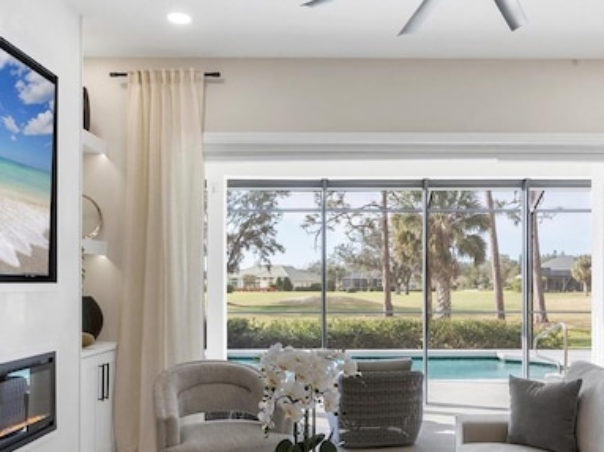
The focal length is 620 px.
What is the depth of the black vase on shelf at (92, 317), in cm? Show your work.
Endpoints: (92, 296), (92, 336)
True size ≈ 28.8 cm
Size in the image = 336 - 296 = 40 px
Distance = focal length · true size / size in the image = 620 · 28.8 / 40 = 446.4 cm
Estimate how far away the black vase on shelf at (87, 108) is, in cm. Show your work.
Endpoints: (87, 88), (87, 130)
True size ≈ 31.2 cm
Size in the image = 130 - 88 = 42 px
Distance = focal length · true size / size in the image = 620 · 31.2 / 42 = 460.6 cm
